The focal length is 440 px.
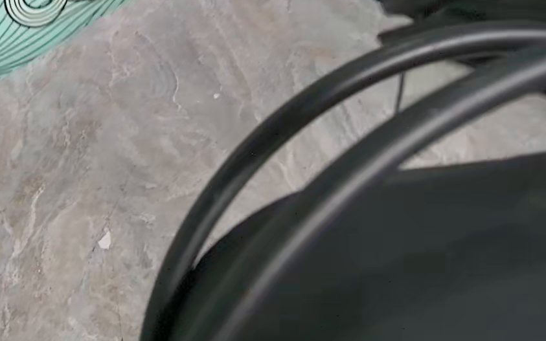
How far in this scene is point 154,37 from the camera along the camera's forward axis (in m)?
0.660

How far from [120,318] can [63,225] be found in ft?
0.413

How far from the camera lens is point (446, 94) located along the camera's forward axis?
0.237 ft

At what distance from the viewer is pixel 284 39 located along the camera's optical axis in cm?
69.1

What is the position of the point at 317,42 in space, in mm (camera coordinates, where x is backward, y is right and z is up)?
(-697, 60, 183)

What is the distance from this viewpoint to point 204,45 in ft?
2.179

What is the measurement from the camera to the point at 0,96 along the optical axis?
0.558 m

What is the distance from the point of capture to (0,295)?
16.93 inches

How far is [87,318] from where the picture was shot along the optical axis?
0.439 m

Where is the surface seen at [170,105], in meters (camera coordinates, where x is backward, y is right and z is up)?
(-0.596, -0.145, 0.086)

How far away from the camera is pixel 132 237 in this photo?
1.611 feet

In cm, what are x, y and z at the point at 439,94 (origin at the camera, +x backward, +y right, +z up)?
(-7.3, 2.3, 1.1)

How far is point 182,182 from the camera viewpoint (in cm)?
53.8

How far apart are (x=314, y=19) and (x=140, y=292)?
0.478 metres

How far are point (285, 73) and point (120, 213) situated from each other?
307 mm
